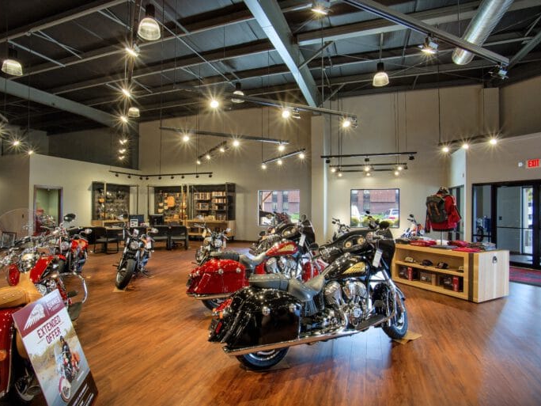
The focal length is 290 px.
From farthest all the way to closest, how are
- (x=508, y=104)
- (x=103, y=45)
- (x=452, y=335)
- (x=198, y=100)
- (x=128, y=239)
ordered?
(x=198, y=100) > (x=508, y=104) > (x=103, y=45) > (x=128, y=239) > (x=452, y=335)

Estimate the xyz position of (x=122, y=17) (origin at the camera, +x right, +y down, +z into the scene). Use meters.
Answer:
(-3.03, -3.80, 5.81)

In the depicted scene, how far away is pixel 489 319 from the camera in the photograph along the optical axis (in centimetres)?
370

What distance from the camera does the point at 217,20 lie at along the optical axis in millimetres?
5804

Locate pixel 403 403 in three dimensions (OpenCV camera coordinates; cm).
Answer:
(94, 142, 207)

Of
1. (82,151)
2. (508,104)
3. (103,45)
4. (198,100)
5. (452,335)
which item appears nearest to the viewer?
(452,335)

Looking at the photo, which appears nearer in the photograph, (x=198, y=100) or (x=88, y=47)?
(x=88, y=47)

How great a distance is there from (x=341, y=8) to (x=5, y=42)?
742cm

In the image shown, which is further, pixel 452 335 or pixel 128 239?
pixel 128 239

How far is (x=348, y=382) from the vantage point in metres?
2.31

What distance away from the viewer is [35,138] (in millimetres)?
12937

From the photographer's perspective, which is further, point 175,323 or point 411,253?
point 411,253

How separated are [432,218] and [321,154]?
5104 millimetres

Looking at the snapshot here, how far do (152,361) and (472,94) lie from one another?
10927 mm

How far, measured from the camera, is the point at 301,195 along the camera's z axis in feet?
37.0

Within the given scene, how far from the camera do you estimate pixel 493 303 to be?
170 inches

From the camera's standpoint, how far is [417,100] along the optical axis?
31.9 ft

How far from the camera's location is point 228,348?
2.11 metres

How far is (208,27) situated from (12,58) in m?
3.54

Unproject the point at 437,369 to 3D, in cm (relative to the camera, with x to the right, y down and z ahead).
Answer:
(144, 143, 253)

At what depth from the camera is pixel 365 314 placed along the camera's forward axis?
273cm

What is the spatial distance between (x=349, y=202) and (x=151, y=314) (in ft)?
26.7

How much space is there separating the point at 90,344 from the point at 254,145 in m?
9.83
